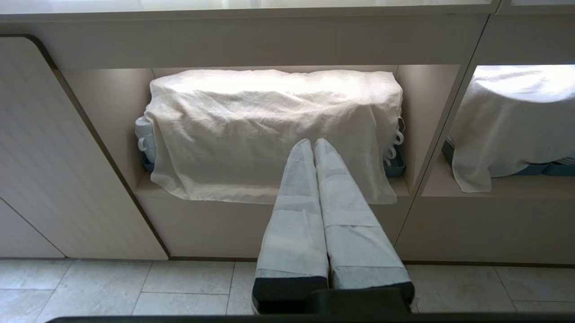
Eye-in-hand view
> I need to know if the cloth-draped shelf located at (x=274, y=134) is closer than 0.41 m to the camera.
no
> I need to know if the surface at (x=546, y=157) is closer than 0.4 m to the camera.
no
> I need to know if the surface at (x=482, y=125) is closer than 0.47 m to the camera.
no
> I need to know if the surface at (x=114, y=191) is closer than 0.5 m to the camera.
no
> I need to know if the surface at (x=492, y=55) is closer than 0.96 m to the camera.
yes
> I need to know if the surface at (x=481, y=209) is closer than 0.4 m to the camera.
no
